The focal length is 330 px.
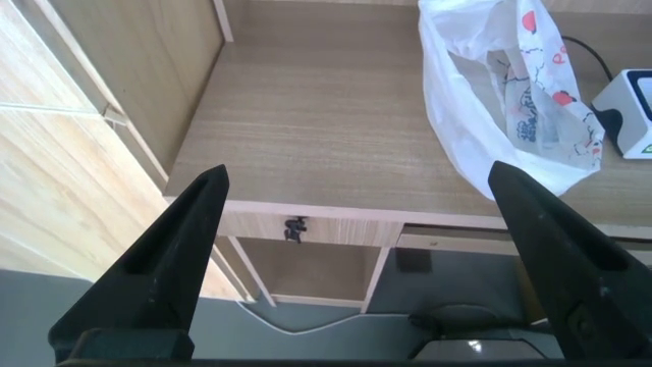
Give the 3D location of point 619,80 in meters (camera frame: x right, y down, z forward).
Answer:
(0.402, -0.152, 0.456)

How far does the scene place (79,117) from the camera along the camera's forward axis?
355mm

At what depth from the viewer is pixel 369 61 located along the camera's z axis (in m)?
0.567

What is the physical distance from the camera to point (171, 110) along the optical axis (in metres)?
0.459

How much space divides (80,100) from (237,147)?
0.181 meters

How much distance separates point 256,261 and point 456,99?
0.544 metres

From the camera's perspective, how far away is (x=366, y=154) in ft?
1.488

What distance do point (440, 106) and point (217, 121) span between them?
0.309m

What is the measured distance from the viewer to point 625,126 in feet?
1.469

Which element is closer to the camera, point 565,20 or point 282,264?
point 565,20

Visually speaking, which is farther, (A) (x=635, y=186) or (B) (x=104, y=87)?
(A) (x=635, y=186)

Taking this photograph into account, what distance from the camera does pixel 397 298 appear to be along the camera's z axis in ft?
3.444

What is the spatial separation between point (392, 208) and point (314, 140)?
14.7 cm

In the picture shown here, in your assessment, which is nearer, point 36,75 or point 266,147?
point 36,75

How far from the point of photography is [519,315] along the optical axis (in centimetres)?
102.1

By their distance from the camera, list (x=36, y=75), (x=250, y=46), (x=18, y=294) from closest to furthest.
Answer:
(x=36, y=75)
(x=250, y=46)
(x=18, y=294)

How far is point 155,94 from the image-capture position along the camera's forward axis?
16.56 inches

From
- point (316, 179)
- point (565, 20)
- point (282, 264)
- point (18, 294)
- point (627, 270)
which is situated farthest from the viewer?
point (18, 294)

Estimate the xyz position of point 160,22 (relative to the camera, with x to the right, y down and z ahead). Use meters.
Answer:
(-0.208, -0.210, 0.416)

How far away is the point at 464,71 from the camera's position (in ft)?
1.781

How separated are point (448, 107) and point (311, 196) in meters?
0.199

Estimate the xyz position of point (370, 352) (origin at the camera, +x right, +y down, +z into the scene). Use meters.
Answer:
(0.127, 0.468, 0.971)

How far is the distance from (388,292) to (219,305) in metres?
0.529
